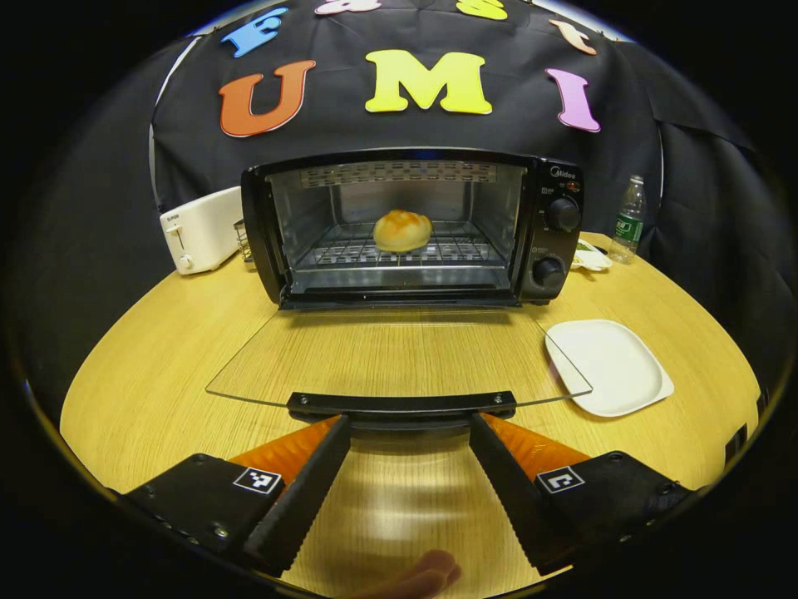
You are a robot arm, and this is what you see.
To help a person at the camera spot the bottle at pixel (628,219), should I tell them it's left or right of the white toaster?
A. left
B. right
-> B. right
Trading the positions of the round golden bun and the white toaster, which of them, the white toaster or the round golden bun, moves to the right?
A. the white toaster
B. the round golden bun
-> A. the white toaster
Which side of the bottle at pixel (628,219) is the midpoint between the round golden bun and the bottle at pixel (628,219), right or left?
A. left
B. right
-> A. left
